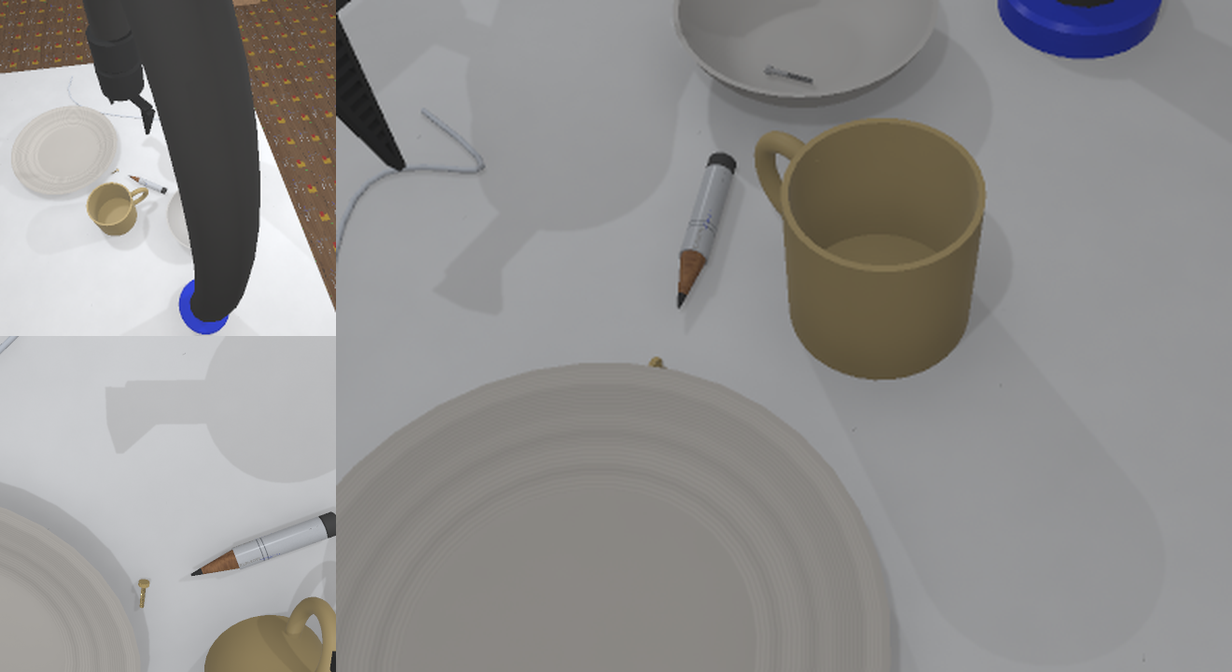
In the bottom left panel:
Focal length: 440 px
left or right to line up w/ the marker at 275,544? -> In the photo, the marker at 275,544 is found to the right of the gripper.
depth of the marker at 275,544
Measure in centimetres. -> From the viewpoint of this photo, the marker at 275,544 is 26.6 cm away.
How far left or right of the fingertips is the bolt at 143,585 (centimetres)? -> The TCP must translate sideways to align with the bolt at 143,585, by 1.0 cm to the left.
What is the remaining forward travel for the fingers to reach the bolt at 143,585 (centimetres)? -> Along where the gripper points, the separation between its tips and the bolt at 143,585 is 14.3 cm.
